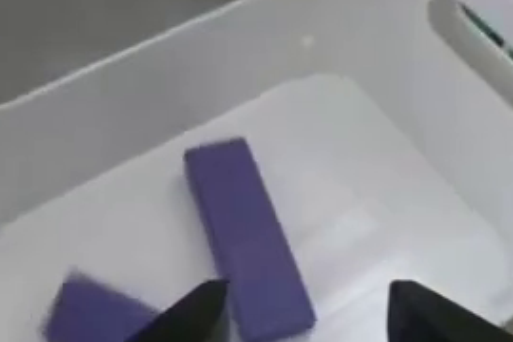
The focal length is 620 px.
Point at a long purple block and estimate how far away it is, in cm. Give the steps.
Pixel: (270, 301)
Edge pixels: (213, 252), (281, 229)
Apparent size = √((281 − 213)² + (252 − 229)²) = 72 px
Physical size ≈ 2.6 cm
Distance from the camera = focal length × physical size / apparent size = 620 × 2.6 / 72 = 22.4 cm
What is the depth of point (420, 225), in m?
0.24
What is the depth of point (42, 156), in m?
0.22
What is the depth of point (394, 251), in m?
0.23
